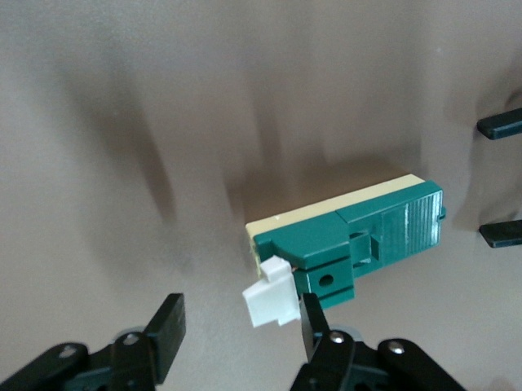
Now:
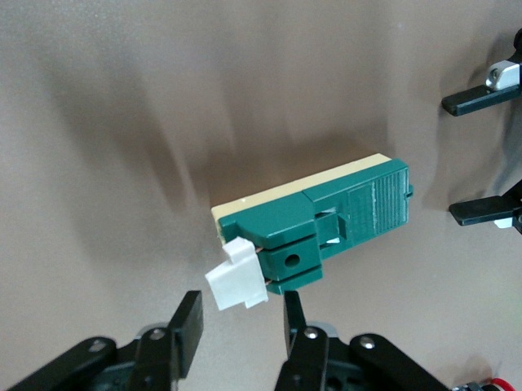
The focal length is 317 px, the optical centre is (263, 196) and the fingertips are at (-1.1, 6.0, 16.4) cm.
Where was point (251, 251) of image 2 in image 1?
[287, 270]
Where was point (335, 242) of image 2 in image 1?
[367, 262]
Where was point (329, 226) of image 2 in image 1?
[362, 247]
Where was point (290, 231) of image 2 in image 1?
[326, 253]
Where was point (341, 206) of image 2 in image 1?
[374, 227]
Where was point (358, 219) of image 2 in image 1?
[390, 240]
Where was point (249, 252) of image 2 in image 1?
[285, 271]
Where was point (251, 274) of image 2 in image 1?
[286, 292]
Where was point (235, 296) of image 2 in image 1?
[270, 314]
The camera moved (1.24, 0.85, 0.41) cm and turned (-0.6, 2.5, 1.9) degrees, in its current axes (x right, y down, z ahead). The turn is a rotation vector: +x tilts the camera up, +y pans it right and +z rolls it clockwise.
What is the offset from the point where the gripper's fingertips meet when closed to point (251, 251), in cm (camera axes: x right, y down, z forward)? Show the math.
In image 1: (287, 270)
Lens distortion: small
With the camera's turn undone = (287, 270) rotated by (0.6, -2.5, -1.9) degrees = (275, 266)
Shift in x = 275 - 251 = 24 px
Pixels from centre = 275 - 263 = 12 px
Depth = (focal length · move right - pixels from centre · move ahead) / shift = (317 · 1.24 - 12 · 0.41) / 24 = (393.08 - 4.92) / 24 = 388.16 / 24 = 16.2 cm
Right of the camera = (x - centre x) · depth / focal length = (251 - 263) · 16.2 / 317 = -0.6 cm
Down from the camera = (y - centre y) · depth / focal length = (251 - 196) · 16.2 / 317 = 2.8 cm
From the fingertips = (right, down, depth) - fingertips = (-0.6, 2.8, 16.2) - (-1.1, 6.0, 16.4) = (0.5, -3.2, -0.2) cm
Between the fingers? no
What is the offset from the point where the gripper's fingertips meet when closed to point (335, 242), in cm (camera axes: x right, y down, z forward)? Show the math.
In image 1: (367, 262)
Lens distortion: small
With the camera's turn undone = (367, 262) rotated by (0.6, -2.5, -1.9) degrees = (354, 254)
Shift in x = 354 - 335 = 19 px
Pixels from centre = 354 - 263 = 91 px
Depth = (focal length · move right - pixels from centre · move ahead) / shift = (317 · 1.24 - 91 · 0.41) / 19 = (393.08 - 37.31) / 19 = 355.77 / 19 = 18.7 cm
Right of the camera = (x - centre x) · depth / focal length = (335 - 263) · 18.7 / 317 = 4.2 cm
Down from the camera = (y - centre y) · depth / focal length = (242 - 196) · 18.7 / 317 = 2.7 cm
From the fingertips = (right, down, depth) - fingertips = (4.2, 2.7, 18.7) - (-1.1, 6.0, 16.4) = (5.3, -3.3, 2.3) cm
Between the fingers? no
